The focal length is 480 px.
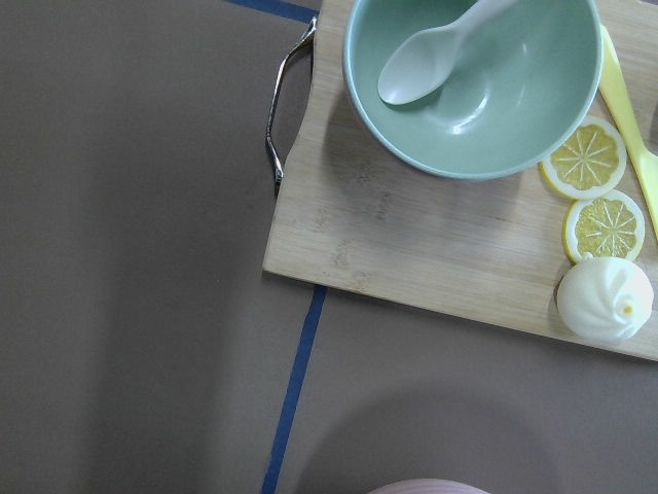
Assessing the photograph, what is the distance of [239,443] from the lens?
0.342m

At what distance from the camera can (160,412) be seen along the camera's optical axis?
34.0 cm

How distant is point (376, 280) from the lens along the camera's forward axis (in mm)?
333

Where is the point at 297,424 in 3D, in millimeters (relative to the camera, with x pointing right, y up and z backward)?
(-24, -129, -343)

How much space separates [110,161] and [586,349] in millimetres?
364

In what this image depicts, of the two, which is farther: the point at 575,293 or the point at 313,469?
the point at 313,469

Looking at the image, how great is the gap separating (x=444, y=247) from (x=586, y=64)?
0.138 metres

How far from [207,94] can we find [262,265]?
0.124m

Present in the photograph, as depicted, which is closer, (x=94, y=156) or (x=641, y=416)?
(x=94, y=156)

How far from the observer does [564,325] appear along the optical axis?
339 millimetres

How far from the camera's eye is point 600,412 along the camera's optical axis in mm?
349

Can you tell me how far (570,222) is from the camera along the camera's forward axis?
1.098 feet

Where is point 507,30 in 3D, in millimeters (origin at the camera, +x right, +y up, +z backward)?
(107, 130, -287)

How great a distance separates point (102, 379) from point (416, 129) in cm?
27.7

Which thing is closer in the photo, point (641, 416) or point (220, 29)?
point (220, 29)

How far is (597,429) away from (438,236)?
0.188 m

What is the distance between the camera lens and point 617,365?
1.139 ft

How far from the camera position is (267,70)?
1.077ft

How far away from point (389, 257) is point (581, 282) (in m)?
0.129

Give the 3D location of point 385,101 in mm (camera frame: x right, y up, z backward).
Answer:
(34, 90, -298)

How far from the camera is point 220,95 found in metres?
0.328
